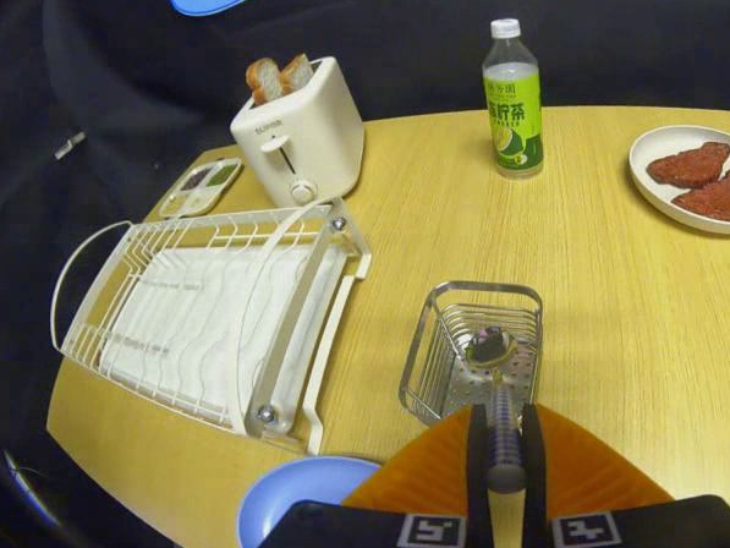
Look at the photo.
* **depth order the point at (556, 165) vs the point at (715, 185) - farther:** point at (556, 165)
* **point-to-point distance the point at (421, 9)–the point at (715, 185) (millimeters):** 524
* **the point at (421, 9) camera distance (millimeters):** 501
* **the point at (421, 450) camera range (millimeters):** 111
* **the point at (330, 155) distance from lens (millimeters):** 462
